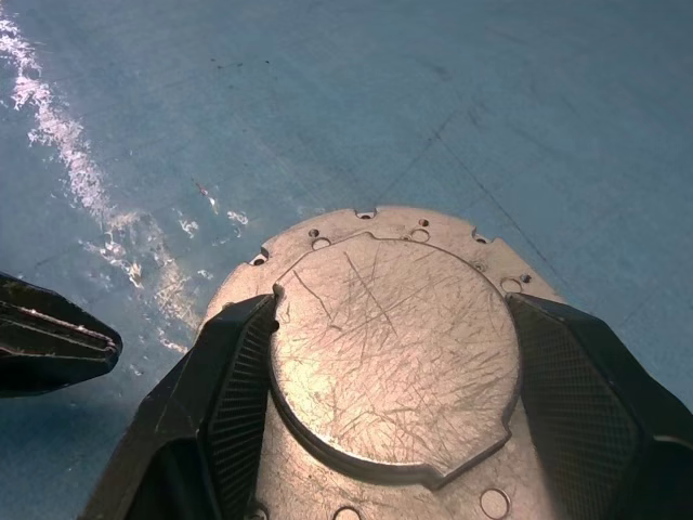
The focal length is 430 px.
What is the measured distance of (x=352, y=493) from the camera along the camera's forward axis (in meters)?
0.08

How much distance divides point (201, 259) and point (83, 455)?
0.07m

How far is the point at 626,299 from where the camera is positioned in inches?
6.26

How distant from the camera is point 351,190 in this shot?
0.18 metres

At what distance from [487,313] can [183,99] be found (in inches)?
7.16

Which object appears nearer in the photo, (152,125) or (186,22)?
(152,125)

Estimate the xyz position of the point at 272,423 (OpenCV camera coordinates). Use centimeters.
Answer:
(-1.4, 3.4, 8.8)

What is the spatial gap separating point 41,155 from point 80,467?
134 millimetres

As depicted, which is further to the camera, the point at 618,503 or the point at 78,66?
the point at 78,66

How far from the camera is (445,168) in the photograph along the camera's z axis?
192 mm

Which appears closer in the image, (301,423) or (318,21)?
(301,423)

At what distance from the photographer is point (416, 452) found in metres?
0.08

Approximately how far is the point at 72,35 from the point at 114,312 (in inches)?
7.15

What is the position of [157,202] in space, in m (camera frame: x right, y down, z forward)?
(-0.074, -0.023, 0.172)

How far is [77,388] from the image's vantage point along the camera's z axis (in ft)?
0.42

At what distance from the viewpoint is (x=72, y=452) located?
0.392ft

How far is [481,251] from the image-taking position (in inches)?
4.55

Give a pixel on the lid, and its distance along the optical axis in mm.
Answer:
(396,347), 92 mm
